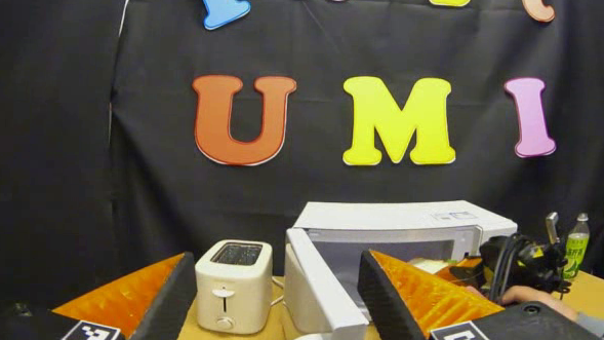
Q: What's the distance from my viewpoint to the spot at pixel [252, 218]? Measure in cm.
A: 89.3 cm
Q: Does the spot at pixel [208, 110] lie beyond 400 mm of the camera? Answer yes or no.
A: yes
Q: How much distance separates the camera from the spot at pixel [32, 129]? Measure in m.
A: 0.592 m
